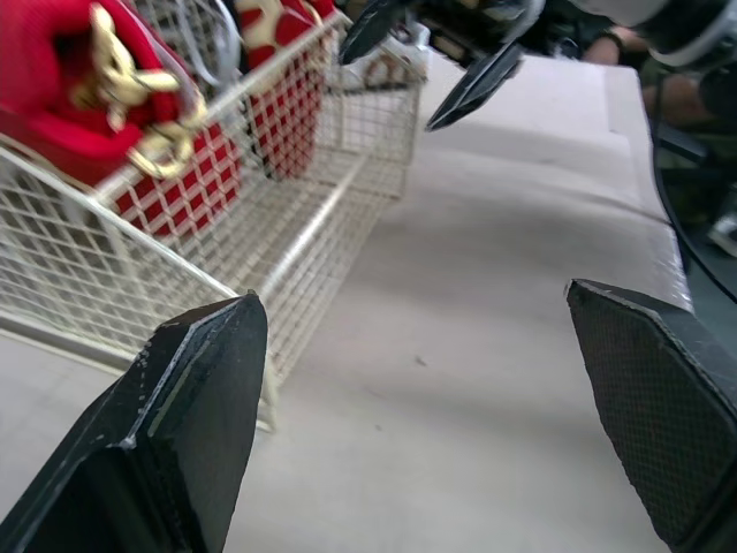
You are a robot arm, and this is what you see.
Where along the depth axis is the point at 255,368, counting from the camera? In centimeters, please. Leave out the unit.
9.1

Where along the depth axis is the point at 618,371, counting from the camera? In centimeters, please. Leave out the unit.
8.1

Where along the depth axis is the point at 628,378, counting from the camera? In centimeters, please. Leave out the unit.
7.8

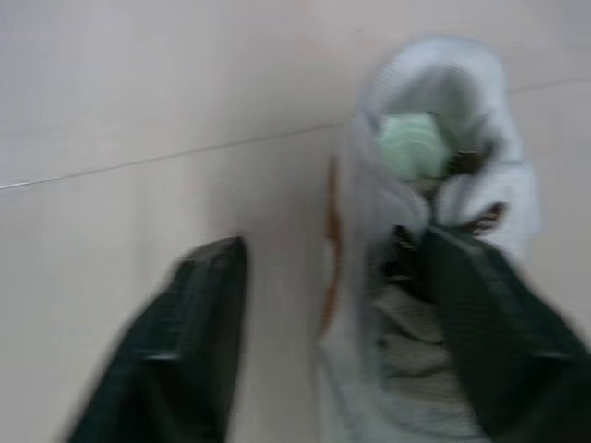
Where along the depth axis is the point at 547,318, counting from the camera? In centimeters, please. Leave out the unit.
6.2

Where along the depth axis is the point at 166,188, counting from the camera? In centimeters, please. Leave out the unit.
16.0

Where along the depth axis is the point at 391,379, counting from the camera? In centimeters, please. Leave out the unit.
8.9

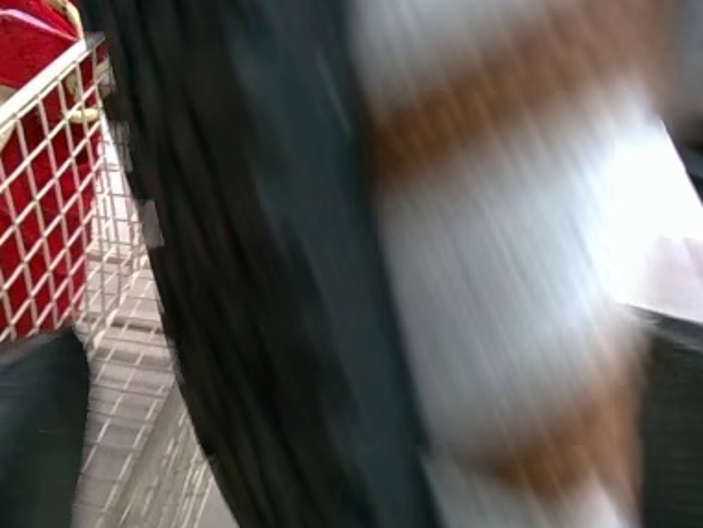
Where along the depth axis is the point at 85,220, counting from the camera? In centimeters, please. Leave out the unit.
28.6

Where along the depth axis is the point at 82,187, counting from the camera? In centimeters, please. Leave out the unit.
27.1

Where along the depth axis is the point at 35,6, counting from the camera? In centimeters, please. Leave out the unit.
22.3

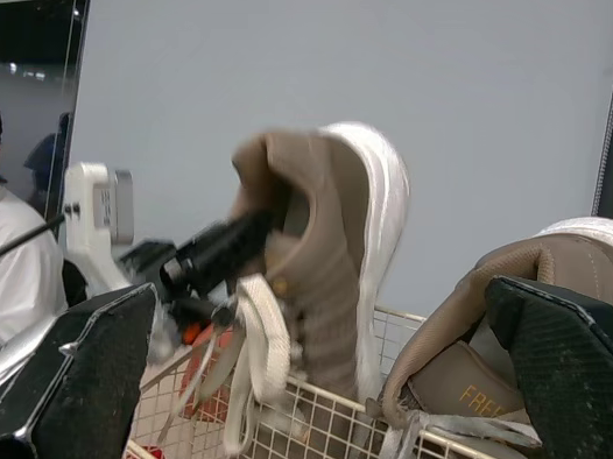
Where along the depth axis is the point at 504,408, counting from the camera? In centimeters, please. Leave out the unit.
21.9

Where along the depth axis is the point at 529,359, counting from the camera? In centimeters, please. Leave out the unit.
8.8

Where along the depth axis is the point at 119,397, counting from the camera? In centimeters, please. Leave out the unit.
7.7

